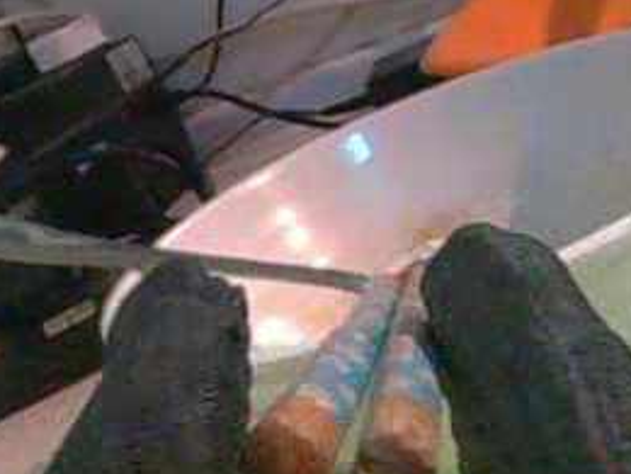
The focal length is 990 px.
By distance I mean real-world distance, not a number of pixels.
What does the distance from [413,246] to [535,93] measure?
55mm

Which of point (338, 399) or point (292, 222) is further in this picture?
point (292, 222)

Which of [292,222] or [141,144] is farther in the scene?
[141,144]

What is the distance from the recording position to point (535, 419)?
0.242 feet

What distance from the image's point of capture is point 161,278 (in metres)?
0.10

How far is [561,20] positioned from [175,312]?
396 mm

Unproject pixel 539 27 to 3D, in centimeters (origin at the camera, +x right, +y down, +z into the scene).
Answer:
(10.2, -9.5, 45.3)

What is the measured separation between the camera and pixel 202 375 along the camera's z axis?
0.270 feet

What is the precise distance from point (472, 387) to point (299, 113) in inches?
21.52

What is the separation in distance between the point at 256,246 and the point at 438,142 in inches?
2.47

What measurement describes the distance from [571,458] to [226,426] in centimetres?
2.7

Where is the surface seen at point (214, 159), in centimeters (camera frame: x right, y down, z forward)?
(-6.9, -5.1, 65.9)

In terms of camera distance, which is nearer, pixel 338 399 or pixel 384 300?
pixel 338 399

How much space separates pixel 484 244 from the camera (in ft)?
0.32

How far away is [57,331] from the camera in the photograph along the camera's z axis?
44.1cm

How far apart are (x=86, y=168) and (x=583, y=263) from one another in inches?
18.96

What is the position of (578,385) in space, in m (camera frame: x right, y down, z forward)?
(0.019, 0.011, 0.072)

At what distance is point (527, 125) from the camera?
0.916ft

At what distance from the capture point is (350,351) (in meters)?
0.10

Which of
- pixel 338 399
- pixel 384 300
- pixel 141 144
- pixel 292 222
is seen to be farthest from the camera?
pixel 141 144

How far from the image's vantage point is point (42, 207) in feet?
1.96

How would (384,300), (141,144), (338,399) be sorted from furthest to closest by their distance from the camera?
(141,144), (384,300), (338,399)

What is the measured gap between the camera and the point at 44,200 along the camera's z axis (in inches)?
23.53
